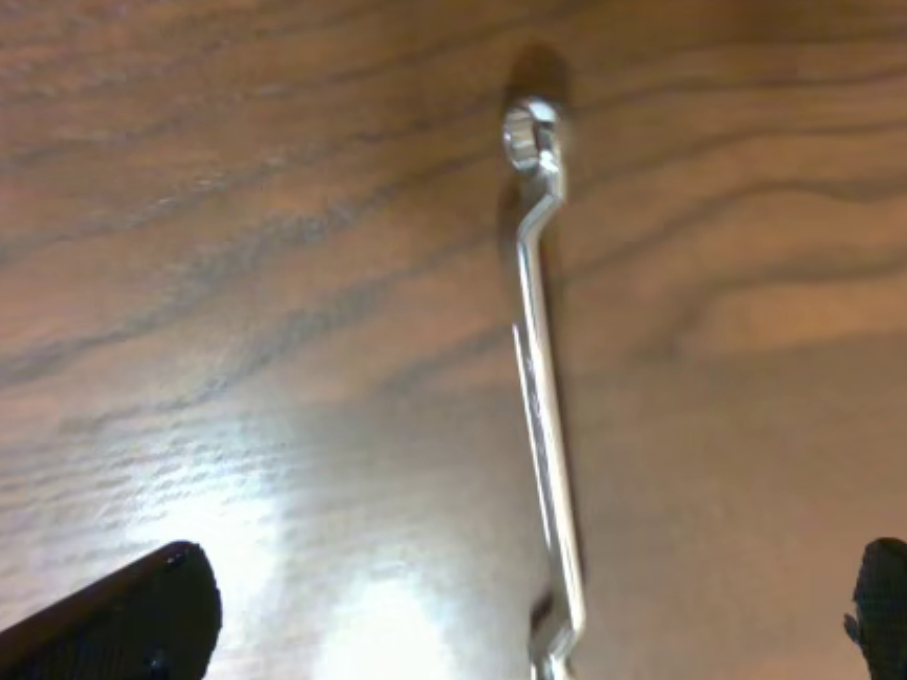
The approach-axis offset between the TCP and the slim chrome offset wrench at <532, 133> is 0.09 m.
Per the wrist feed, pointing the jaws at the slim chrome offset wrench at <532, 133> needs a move up.
